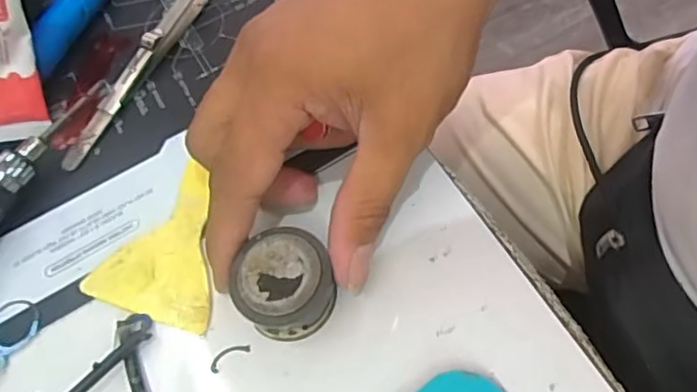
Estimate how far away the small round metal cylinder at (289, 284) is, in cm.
23.3
